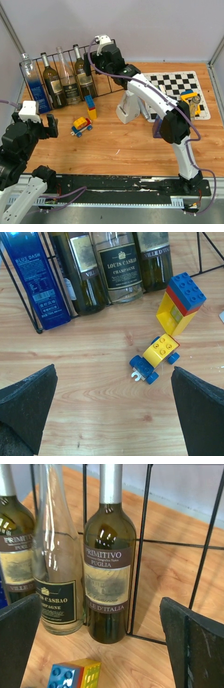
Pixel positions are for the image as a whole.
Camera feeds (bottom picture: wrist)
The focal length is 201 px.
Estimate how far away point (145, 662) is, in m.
0.353
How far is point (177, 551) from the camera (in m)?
0.410
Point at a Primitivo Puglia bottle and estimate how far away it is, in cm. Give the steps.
Pixel: (110, 571)
Endpoints: (84, 554), (134, 554)
Apparent span = 134 - 84 = 50 px
True span ≈ 6.7 cm
Depth = focal length · true span / apparent span = 201 · 6.7 / 50 = 26.9 cm
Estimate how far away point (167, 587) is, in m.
0.389
